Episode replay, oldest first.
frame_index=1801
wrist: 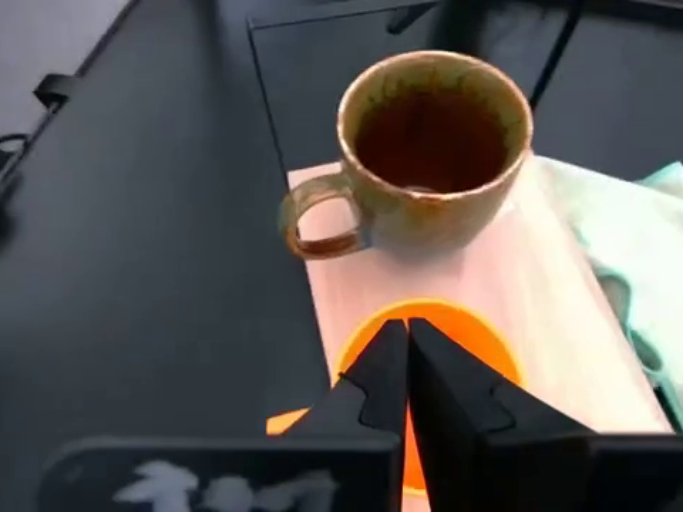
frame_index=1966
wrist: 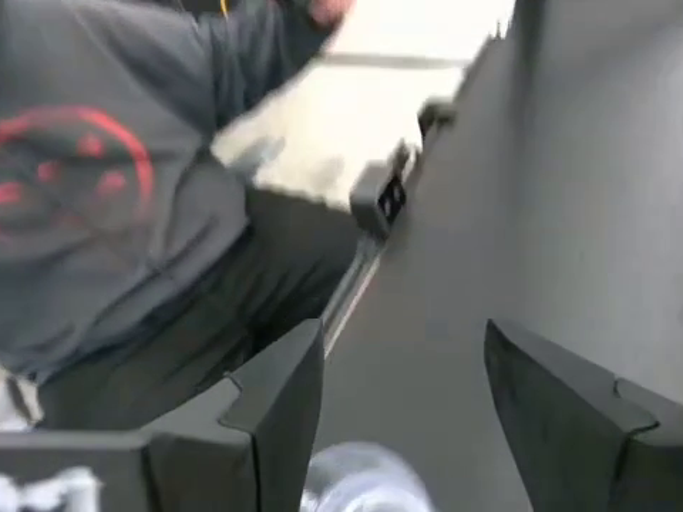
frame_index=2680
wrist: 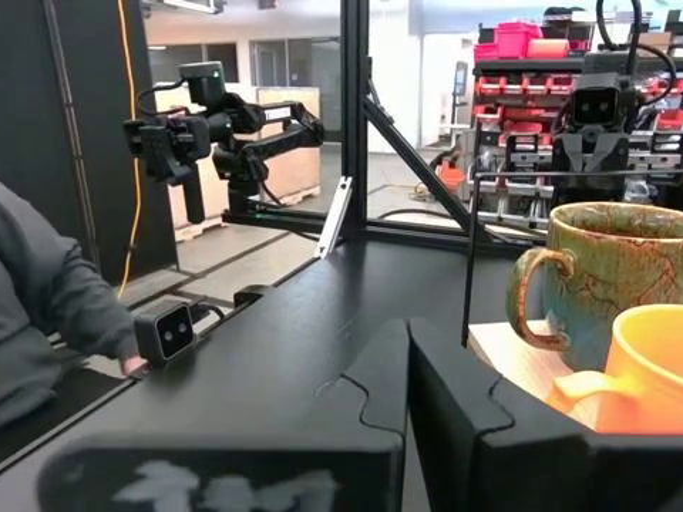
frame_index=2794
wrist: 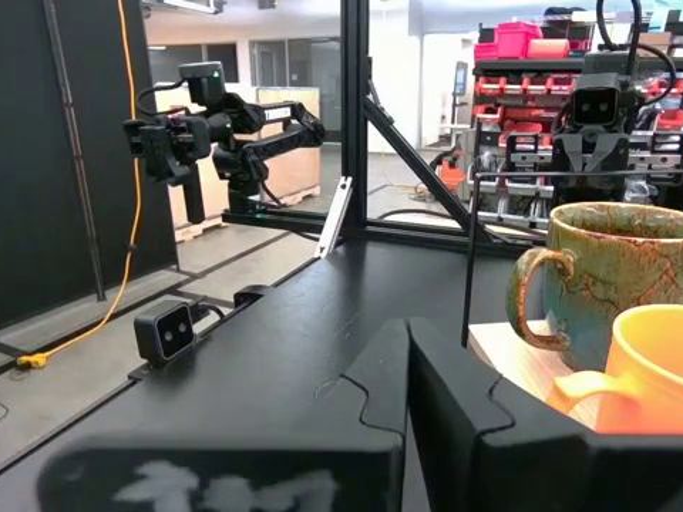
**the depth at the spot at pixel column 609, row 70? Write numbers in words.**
Twenty-one inches

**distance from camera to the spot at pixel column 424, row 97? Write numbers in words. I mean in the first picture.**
Eleven inches

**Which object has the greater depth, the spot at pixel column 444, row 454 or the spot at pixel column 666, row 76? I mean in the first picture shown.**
The spot at pixel column 666, row 76

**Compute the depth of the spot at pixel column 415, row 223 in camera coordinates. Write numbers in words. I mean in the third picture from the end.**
Sixteen inches

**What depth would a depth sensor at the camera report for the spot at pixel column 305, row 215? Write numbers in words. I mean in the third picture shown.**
Thirty-five inches

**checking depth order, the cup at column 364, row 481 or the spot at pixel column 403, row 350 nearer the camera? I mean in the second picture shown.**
The cup at column 364, row 481

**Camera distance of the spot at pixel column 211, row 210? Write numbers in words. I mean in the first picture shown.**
Sixteen inches

